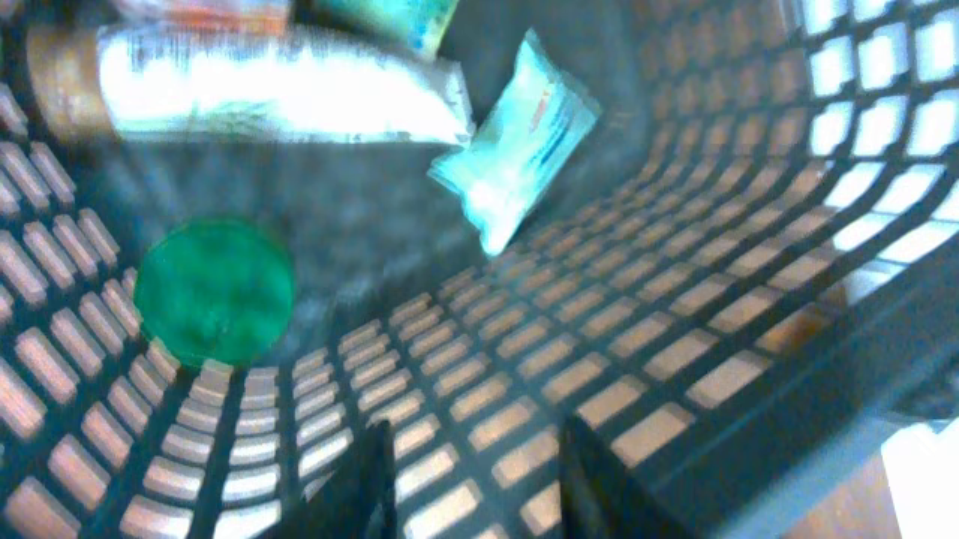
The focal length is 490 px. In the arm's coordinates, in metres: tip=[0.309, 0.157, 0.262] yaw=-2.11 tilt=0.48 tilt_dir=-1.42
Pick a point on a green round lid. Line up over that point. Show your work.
Green round lid: at (215, 292)
Where the gripper would land: (342, 265)
Gap right in the picture ~ -0.067 m
Gap up in the picture ~ -0.001 m
Picture right, in the arm's axes = (cos(yaw), sin(yaw)) = (cos(-2.11), sin(-2.11)) = (-0.513, -0.858)
Picture up, in the arm's axes = (-sin(yaw), cos(yaw)) = (0.858, -0.513)
Move = gap right * picture right + gap up * picture up = -0.067 * (-0.513, -0.858) + (-0.001) * (0.858, -0.513) = (0.034, 0.058) m
Goal = tip + move = (0.309, 0.157) + (0.034, 0.058) = (0.343, 0.215) m
Distance to move = sqrt(0.034**2 + 0.058**2) = 0.067 m
Lined up already (within 0.02 m)? 0.067 >= 0.02, so no
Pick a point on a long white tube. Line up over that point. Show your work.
Long white tube: at (256, 83)
Where the gripper would land: (342, 265)
Gap right in the picture ~ -0.044 m
Gap up in the picture ~ 0.102 m
Picture right, in the arm's axes = (cos(yaw), sin(yaw)) = (cos(-2.11), sin(-2.11)) = (-0.513, -0.858)
Picture up, in the arm's axes = (-sin(yaw), cos(yaw)) = (0.858, -0.513)
Move = gap right * picture right + gap up * picture up = -0.044 * (-0.513, -0.858) + 0.102 * (0.858, -0.513) = (0.110, -0.015) m
Goal = tip + move = (0.309, 0.157) + (0.110, -0.015) = (0.419, 0.142) m
Distance to move = sqrt(0.110**2 + (-0.015)**2) = 0.111 m
Lined up already (within 0.02 m)? 0.111 >= 0.02, so no
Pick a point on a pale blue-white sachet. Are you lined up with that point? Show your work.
Pale blue-white sachet: at (516, 142)
Where the gripper would land: (342, 265)
Gap right in the picture ~ 0.108 m
Gap up in the picture ~ 0.081 m
Picture right, in the arm's axes = (cos(yaw), sin(yaw)) = (cos(-2.11), sin(-2.11)) = (-0.513, -0.858)
Picture up, in the arm's axes = (-sin(yaw), cos(yaw)) = (0.858, -0.513)
Move = gap right * picture right + gap up * picture up = 0.108 * (-0.513, -0.858) + 0.081 * (0.858, -0.513) = (0.014, -0.134) m
Goal = tip + move = (0.309, 0.157) + (0.014, -0.134) = (0.323, 0.023) m
Distance to move = sqrt(0.014**2 + (-0.134)**2) = 0.135 m
Lined up (within 0.02 m)? 0.135 >= 0.02, so no
